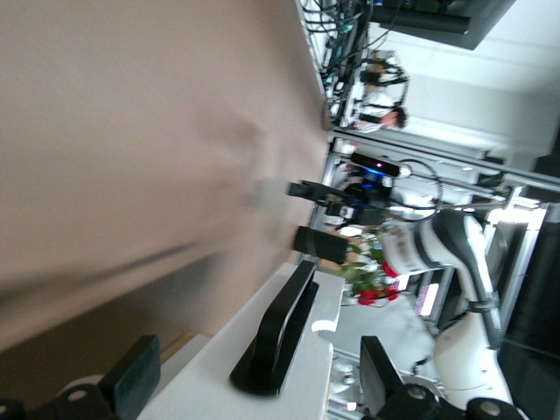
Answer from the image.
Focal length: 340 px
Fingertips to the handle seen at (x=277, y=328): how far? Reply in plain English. About 0.053 meters from the handle seen at (x=277, y=328).
